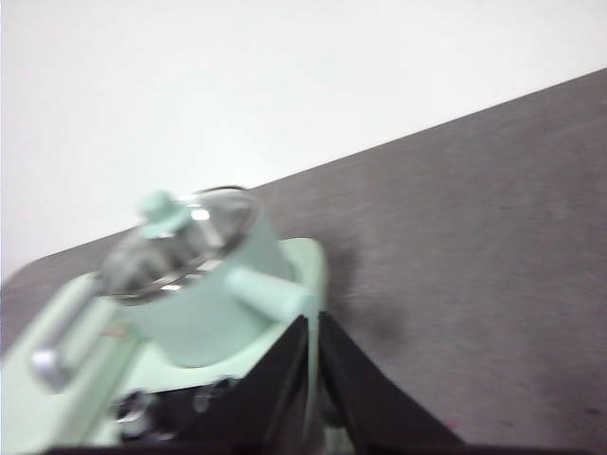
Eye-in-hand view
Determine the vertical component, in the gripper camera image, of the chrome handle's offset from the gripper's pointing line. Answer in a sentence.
To bring the jaws onto the chrome handle vertically in the wrist view, the gripper should travel 165 millimetres down.
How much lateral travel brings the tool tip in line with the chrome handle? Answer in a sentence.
The horizontal offset in the image from the tool tip to the chrome handle is 217 millimetres to the left.
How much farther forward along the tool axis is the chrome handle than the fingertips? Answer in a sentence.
Depth-wise, along the approach, the chrome handle lies in front of the fingers by 187 millimetres.
